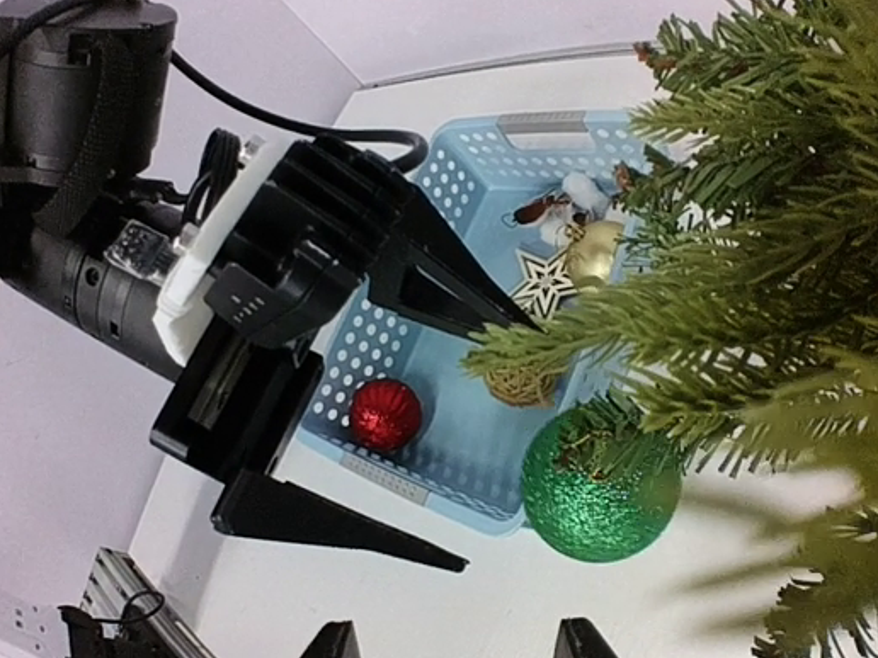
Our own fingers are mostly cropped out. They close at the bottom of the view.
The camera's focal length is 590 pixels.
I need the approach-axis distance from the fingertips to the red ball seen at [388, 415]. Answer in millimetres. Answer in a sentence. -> Along where the gripper points, the separation between its tips and the red ball seen at [388, 415] is 304 mm.
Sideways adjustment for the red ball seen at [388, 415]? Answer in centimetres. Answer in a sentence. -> The lateral shift required before the jaws line up with the red ball seen at [388, 415] is 5.0 cm to the left.
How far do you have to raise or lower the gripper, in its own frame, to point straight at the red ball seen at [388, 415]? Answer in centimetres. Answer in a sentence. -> The up/down offset of the red ball seen at [388, 415] from the tool axis, in the gripper's own frame, is 14.7 cm down.
